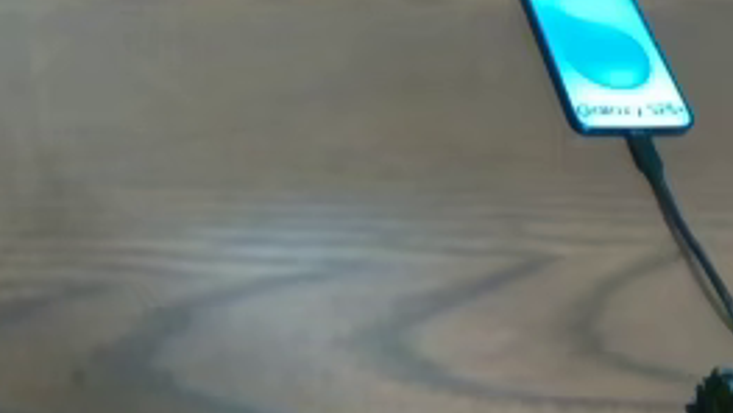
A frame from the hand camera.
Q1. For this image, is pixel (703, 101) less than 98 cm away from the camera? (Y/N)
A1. Y

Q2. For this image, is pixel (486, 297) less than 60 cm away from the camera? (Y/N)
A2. Y

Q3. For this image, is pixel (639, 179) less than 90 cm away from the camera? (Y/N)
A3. Y

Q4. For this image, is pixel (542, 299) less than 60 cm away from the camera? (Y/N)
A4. Y

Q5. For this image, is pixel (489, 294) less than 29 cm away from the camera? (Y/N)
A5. N

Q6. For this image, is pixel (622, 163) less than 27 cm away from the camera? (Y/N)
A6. N

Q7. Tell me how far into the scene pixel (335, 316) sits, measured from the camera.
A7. Maybe 41.5 cm.

